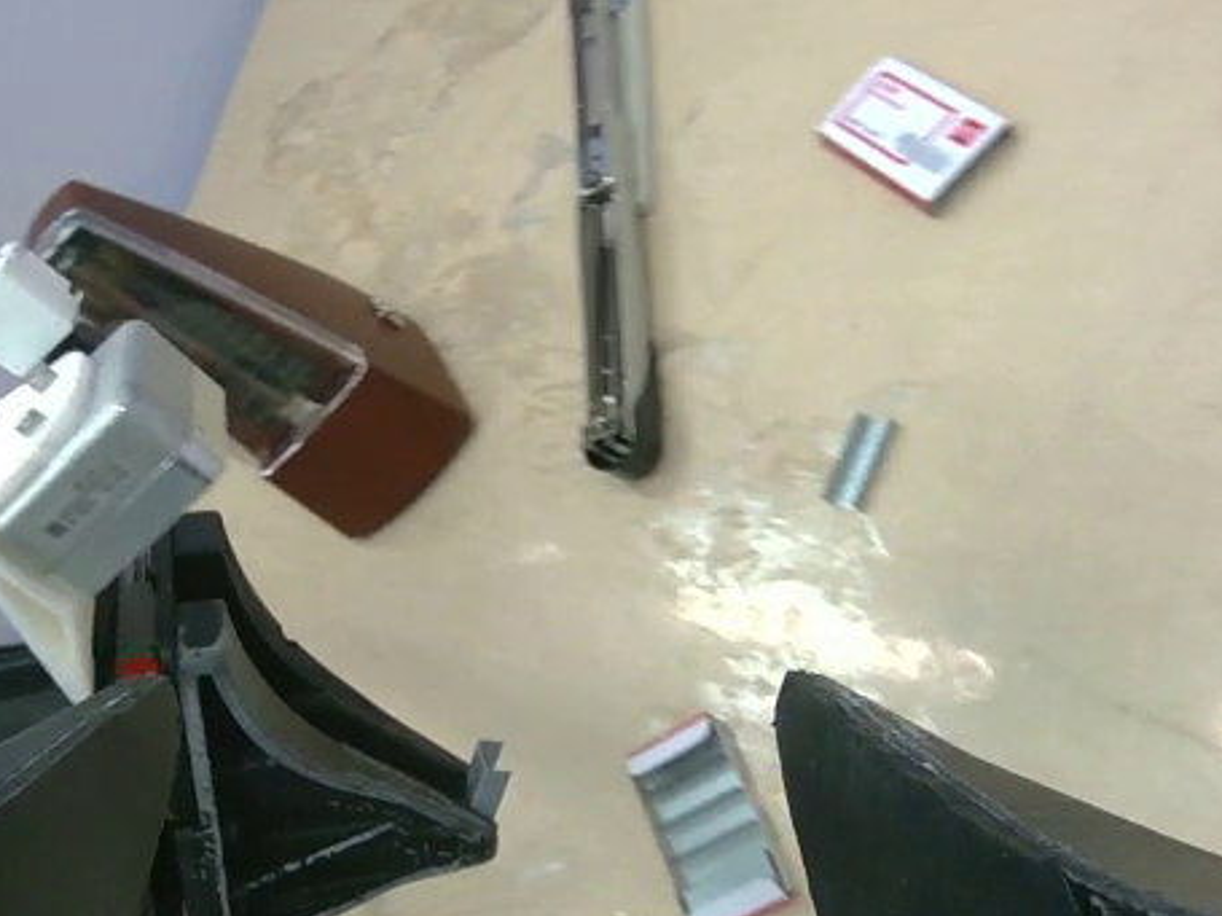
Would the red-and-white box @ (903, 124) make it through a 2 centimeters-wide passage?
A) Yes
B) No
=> B
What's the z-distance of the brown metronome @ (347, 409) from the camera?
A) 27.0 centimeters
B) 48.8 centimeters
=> B
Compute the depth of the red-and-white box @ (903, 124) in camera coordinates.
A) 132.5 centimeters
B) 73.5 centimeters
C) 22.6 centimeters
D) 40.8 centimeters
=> D
